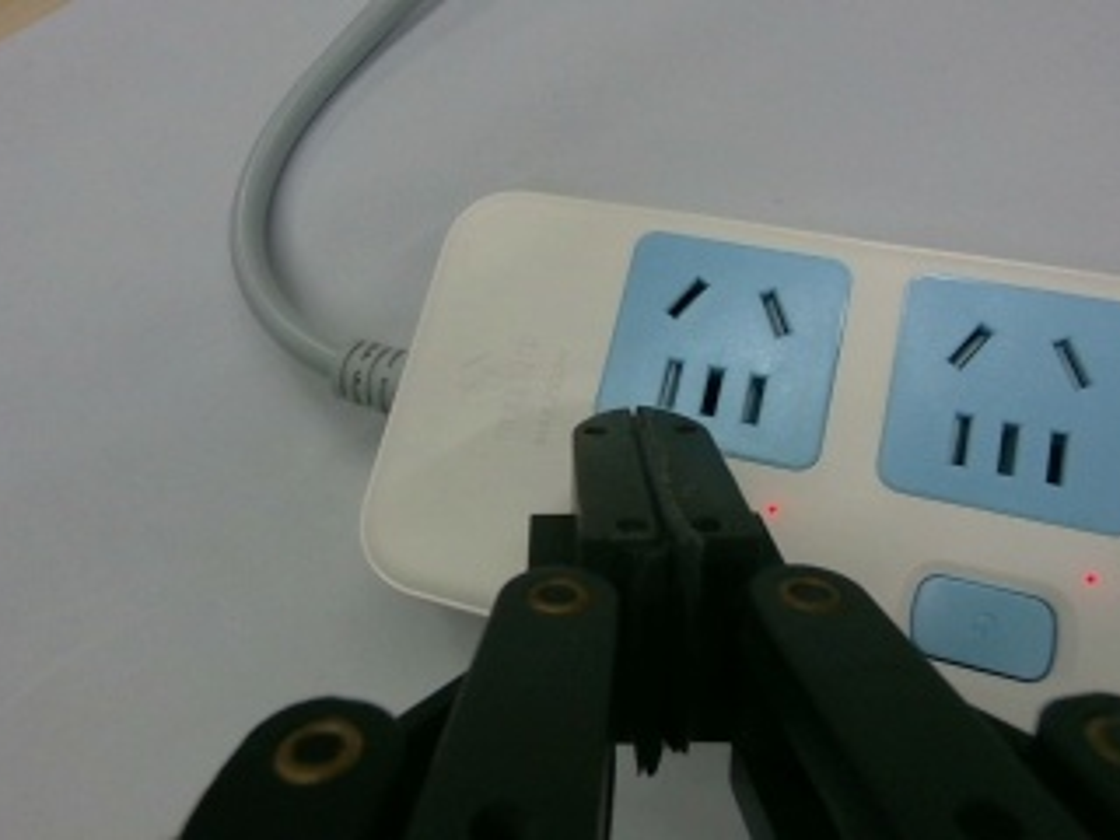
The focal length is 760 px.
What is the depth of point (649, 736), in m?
0.080
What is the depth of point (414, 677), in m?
0.141
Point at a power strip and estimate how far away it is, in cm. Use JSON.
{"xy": [1013, 432], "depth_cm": 10.7}
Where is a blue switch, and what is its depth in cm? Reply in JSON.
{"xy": [985, 628], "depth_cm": 10.1}
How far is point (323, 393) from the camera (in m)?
0.160
